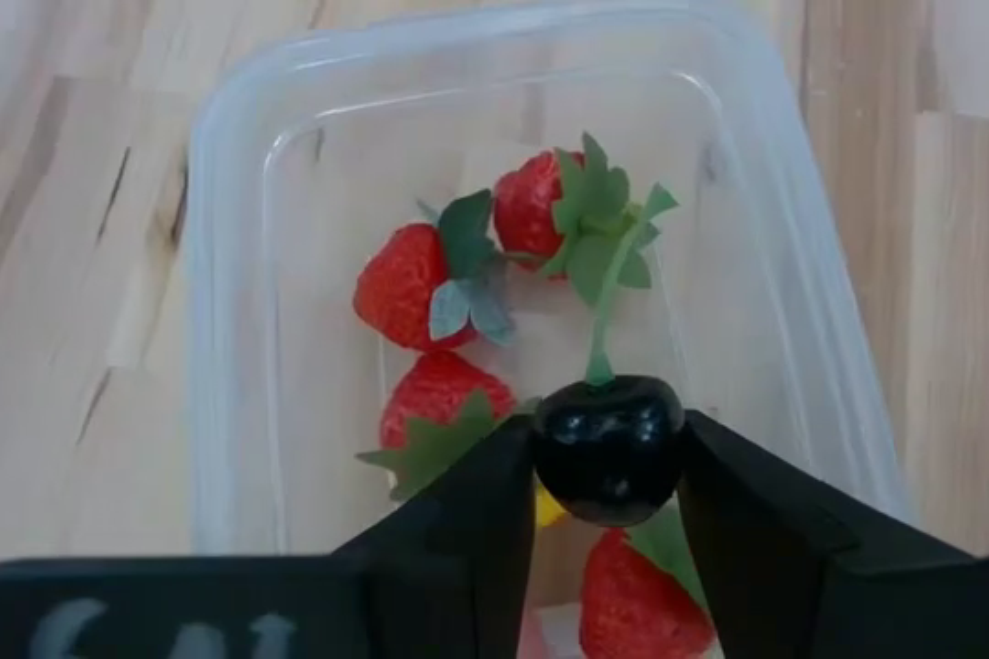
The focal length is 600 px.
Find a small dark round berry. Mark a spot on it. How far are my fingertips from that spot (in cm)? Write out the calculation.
Where the fingertips would meet: at (602, 439), depth ≈ 11.0 cm
Small dark round berry: at (608, 445), depth ≈ 8.9 cm
Forward = object depth - fingertip depth = 8.9 - 11.0 = -2.1 cm
Right of the fingertips ≈ -0.1 cm
Down from the fingertips ≈ -0.3 cm
Straight-line distance = sqrt(forward^2 + right^2 + down^2) = sqrt((-2.1)^2 + (-0.1)^2 + (-0.3)^2) = 2.1 cm
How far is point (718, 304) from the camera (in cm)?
16.5
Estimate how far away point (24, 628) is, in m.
0.036
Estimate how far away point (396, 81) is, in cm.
12.9
